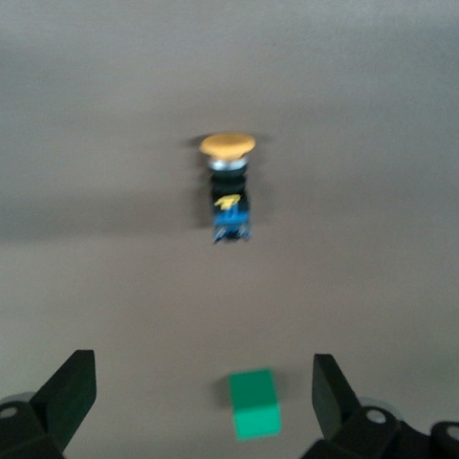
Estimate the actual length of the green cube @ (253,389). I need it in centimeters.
6.9 cm
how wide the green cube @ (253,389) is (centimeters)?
4.8 cm
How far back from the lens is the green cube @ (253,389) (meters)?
0.405 m
